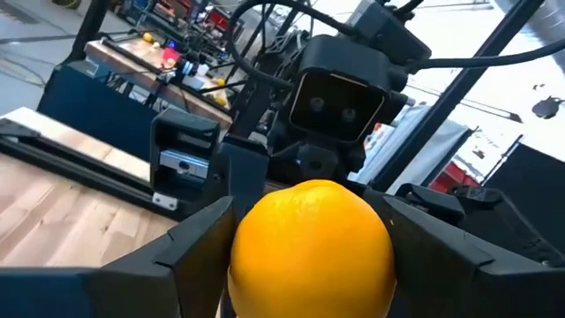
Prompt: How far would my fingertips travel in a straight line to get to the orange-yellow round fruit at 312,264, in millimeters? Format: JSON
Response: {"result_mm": 34}

